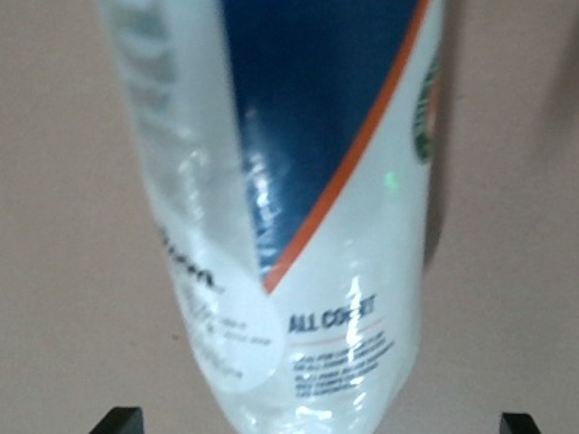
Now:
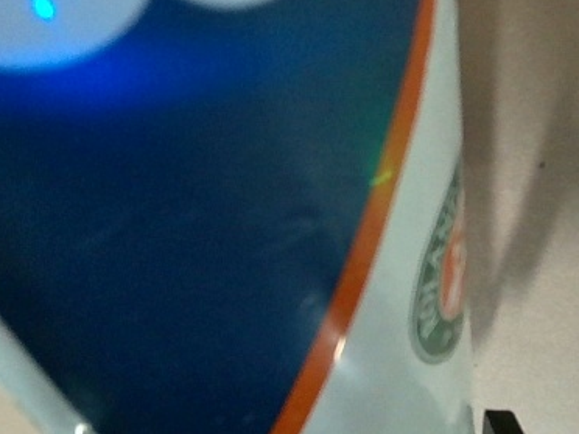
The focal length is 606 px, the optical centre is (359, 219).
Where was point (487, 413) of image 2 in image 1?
on the gripper
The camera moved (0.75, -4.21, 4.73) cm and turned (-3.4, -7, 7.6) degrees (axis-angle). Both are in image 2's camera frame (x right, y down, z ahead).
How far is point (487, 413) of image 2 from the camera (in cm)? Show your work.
In image 1: it moves with the camera, so can't triangulate
Depth by eye: about 14.7 cm
